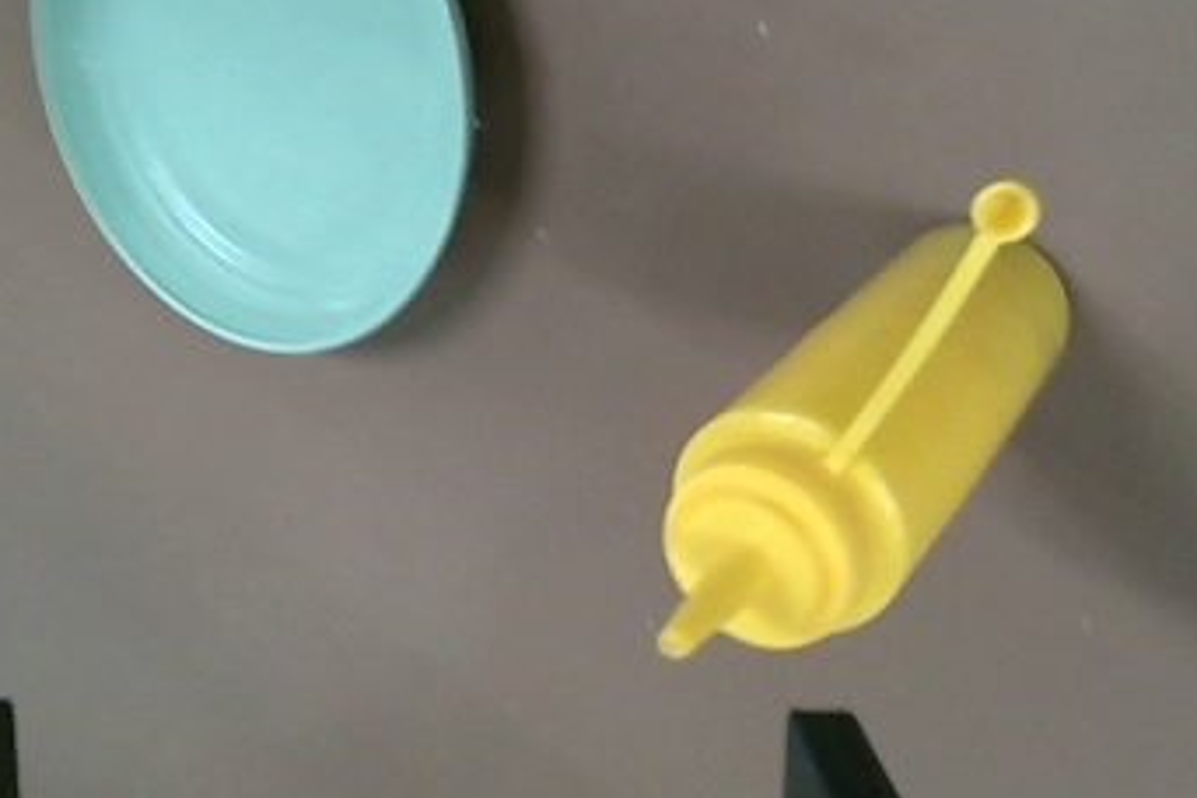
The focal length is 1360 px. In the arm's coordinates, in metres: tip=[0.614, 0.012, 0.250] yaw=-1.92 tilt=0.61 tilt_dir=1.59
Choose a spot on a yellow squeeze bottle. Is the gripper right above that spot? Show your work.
Yellow squeeze bottle: at (817, 491)
Where the gripper would land: (822, 351)
Error right in the image ≈ 0.013 m
Error up in the image ≈ -0.012 m
Image right, in the arm's axes = (cos(yaw), sin(yaw)) = (cos(-1.92), sin(-1.92)) = (-0.342, -0.940)
Image up, in the arm's axes = (-sin(yaw), cos(yaw)) = (0.940, -0.342)
Move = error right * image right + error up * image up = 0.013 * (-0.342, -0.940) + (-0.012) * (0.940, -0.342) = (-0.016, -0.008) m
New position = tip + move = (0.614, 0.012) + (-0.016, -0.008) = (0.598, 0.004) m
Length of the move = sqrt((-0.016)^2 + (-0.008)^2) = 0.018 m
Lined up (within 0.02 m)? 0.018 < 0.02, so yes
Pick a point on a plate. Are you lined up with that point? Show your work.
Plate: at (250, 26)
Where the gripper would land: (822, 351)
Error right in the image ≈ -0.250 m
Error up in the image ≈ 0.032 m
Image right, in the arm's axes = (cos(yaw), sin(yaw)) = (cos(-1.92), sin(-1.92)) = (-0.342, -0.940)
Image up, in the arm's axes = (-sin(yaw), cos(yaw)) = (0.940, -0.342)
Move = error right * image right + error up * image up = -0.250 * (-0.342, -0.940) + 0.032 * (0.940, -0.342) = (0.116, 0.224) m
New position = tip + move = (0.614, 0.012) + (0.116, 0.224) = (0.730, 0.236) m
Length of the move = sqrt(0.116^2 + 0.224^2) = 0.252 m
Lined up (within 0.02 m)? 0.252 >= 0.02, so no
